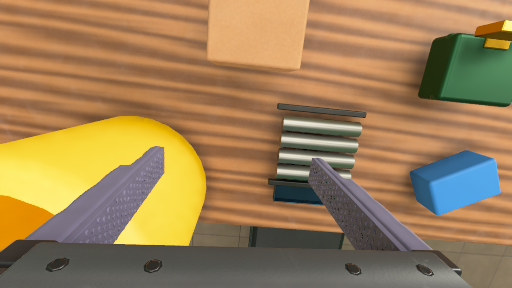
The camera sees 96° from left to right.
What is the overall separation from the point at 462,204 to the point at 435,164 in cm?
10.7

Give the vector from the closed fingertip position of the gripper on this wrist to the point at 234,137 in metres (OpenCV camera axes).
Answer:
(-0.040, -0.035, 0.383)

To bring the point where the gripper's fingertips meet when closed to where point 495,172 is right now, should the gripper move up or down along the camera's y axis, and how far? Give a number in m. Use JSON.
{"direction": "down", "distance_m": 0.048}

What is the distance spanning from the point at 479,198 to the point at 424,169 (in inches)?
5.07

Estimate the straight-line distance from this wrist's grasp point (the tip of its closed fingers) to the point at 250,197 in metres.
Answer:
0.447

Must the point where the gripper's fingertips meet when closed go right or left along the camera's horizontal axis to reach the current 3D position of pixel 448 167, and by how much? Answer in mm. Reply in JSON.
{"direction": "right", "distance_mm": 489}

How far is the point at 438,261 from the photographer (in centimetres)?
7.8

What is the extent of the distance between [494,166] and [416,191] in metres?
0.167

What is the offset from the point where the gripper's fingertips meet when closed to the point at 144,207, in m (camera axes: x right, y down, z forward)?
(-0.136, 0.067, 0.105)

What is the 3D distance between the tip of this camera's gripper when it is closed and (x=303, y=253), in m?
0.136

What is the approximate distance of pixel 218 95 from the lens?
0.562 metres

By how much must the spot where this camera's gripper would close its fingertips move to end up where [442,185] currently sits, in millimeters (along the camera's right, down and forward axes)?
(456, 79, 343)

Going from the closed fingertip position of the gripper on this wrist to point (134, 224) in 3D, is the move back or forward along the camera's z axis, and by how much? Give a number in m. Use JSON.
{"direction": "forward", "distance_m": 0.077}

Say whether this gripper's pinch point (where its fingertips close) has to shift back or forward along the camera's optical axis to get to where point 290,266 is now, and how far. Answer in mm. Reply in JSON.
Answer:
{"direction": "back", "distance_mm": 138}

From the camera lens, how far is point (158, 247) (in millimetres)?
71

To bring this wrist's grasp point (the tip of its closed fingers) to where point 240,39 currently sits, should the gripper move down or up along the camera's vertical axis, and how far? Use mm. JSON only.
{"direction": "up", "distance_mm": 189}

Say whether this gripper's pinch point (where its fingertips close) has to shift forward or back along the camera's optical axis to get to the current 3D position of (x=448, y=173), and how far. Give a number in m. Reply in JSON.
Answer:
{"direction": "forward", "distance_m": 0.346}

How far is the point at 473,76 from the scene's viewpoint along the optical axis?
1.511 feet

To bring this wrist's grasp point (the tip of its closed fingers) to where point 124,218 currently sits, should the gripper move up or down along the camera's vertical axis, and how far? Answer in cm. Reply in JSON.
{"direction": "down", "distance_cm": 2.2}

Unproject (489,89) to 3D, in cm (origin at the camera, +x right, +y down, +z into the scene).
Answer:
(47.0, -11.0, 46.8)
